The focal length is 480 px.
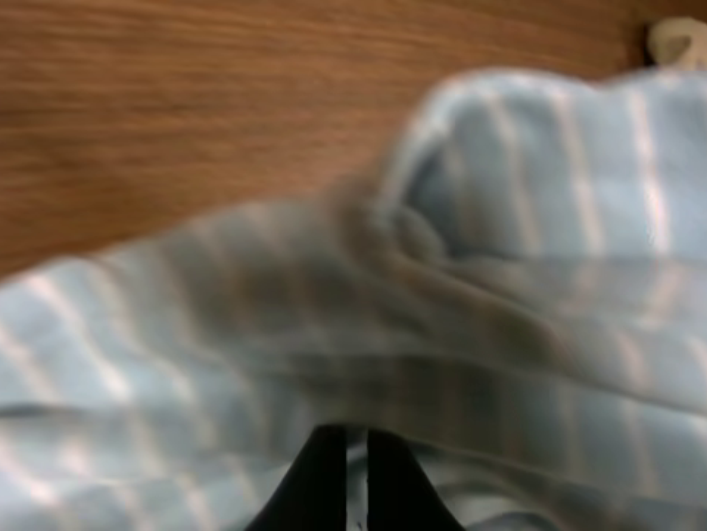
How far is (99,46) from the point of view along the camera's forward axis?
10.5 cm

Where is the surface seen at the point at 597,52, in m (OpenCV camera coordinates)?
(0.127, -0.111, 0.244)

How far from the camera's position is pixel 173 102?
0.373 feet

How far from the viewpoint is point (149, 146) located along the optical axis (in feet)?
0.359

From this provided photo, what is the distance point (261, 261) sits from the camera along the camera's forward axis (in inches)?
4.69

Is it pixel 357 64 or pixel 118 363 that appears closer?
pixel 118 363

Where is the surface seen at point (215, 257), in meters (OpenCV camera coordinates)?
(-0.032, -0.002, 0.113)

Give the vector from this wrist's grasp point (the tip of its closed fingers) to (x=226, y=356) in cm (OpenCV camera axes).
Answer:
(-3.1, -1.3, 1.7)

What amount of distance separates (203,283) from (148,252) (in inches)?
0.55

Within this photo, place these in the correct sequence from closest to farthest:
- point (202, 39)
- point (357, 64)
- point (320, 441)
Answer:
1. point (320, 441)
2. point (202, 39)
3. point (357, 64)

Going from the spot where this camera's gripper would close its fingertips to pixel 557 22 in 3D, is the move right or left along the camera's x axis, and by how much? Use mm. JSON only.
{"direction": "right", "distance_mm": 96}

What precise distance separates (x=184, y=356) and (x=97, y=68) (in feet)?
0.216

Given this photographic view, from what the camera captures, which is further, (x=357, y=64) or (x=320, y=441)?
(x=357, y=64)

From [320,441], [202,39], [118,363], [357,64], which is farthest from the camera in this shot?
[357,64]

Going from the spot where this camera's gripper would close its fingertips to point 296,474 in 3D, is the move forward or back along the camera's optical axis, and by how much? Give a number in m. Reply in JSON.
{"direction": "back", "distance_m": 0.027}

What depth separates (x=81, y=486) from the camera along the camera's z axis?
0.093 m

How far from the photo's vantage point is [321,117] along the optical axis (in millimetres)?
138

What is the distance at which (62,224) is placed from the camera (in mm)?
98

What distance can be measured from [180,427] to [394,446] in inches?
2.06

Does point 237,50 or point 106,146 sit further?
point 237,50

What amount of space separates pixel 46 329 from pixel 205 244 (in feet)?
0.118

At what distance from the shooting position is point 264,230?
12.1 cm

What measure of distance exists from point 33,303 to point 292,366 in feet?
0.187

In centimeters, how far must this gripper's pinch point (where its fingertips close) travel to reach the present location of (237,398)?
3.3

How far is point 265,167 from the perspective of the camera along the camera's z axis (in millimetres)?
126

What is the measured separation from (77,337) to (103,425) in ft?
0.061

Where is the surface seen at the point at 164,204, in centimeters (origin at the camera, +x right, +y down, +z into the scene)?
(-4.3, -1.4, 11.0)
